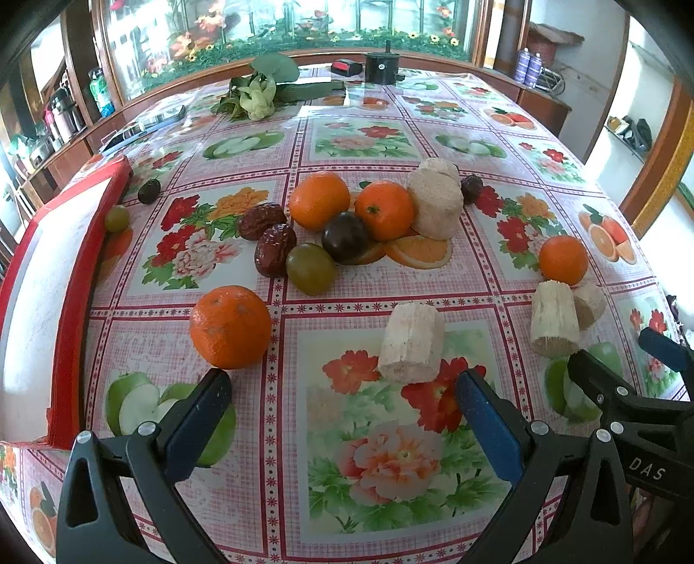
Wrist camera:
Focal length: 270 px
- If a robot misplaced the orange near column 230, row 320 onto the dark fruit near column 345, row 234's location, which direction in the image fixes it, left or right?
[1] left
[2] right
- 1
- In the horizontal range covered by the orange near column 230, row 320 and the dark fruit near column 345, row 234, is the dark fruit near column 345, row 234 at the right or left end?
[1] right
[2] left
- 1
